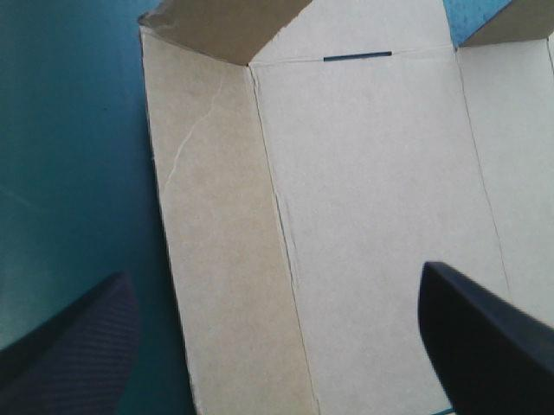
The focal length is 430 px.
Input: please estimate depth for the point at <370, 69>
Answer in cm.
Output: 34.5
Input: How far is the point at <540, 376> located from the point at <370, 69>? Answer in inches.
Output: 12.0
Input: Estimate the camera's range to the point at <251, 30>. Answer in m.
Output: 0.277
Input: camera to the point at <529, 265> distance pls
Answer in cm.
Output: 35.8
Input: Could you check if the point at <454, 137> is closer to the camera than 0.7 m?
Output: Yes.
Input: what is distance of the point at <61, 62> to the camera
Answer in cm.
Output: 28.6
